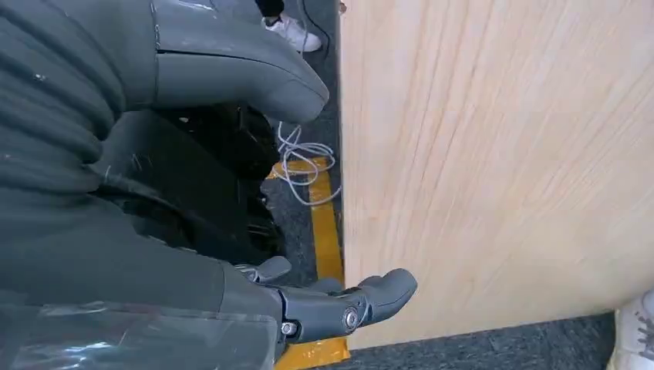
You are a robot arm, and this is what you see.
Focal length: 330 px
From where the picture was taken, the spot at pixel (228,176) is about 35.6 centimeters away.
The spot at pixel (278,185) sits 84.9 centimeters from the camera.
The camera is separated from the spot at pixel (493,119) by 23.0 centimeters.
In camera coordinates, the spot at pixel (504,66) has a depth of 19.8 centimeters.
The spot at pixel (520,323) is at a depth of 64.8 centimeters.
